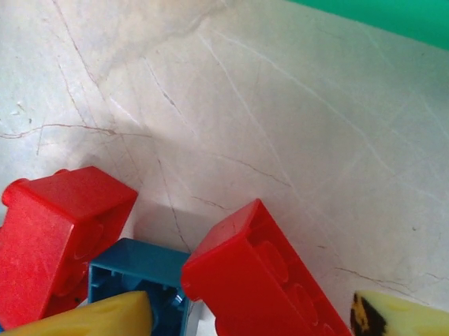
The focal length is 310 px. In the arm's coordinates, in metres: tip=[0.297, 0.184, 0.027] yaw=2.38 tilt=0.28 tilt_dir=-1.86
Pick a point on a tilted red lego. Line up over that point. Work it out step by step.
Tilted red lego: pixel (269, 300)
Going straight down, the gripper lands at: (251, 307)
Gap right in the picture ≈ 0.007 m
Gap up in the picture ≈ 0.013 m
Picture right, in the arm's axes = (cos(yaw), sin(yaw)) = (cos(2.38), sin(2.38)) = (-0.724, 0.690)
Picture up, in the arm's axes = (-sin(yaw), cos(yaw)) = (-0.690, -0.724)
Move = gap right × picture right + gap up × picture up = 0.007 × (-0.724, 0.690) + 0.013 × (-0.690, -0.724) = (-0.014, -0.005) m
Target = tip + move = (0.297, 0.184) + (-0.014, -0.005) = (0.283, 0.179) m
Distance to move = √((-0.014)² + (-0.005)²) = 0.015 m
Lined up already (within 0.02 m)? 0.015 < 0.02, so yes
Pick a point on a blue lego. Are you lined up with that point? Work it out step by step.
Blue lego: pixel (162, 265)
Going straight down, the gripper lands at: (251, 307)
Gap right in the picture ≈ -0.029 m
Gap up in the picture ≈ 0.010 m
Picture right, in the arm's axes = (cos(yaw), sin(yaw)) = (cos(2.38), sin(2.38)) = (-0.724, 0.690)
Picture up, in the arm's axes = (-sin(yaw), cos(yaw)) = (-0.690, -0.724)
Move = gap right × picture right + gap up × picture up = -0.029 × (-0.724, 0.690) + 0.010 × (-0.690, -0.724) = (0.014, -0.027) m
Target = tip + move = (0.297, 0.184) + (0.014, -0.027) = (0.311, 0.157) m
Distance to move = √(0.014² + (-0.027)²) = 0.030 m
Lined up (within 0.02 m)? 0.030 ≥ 0.02, so no
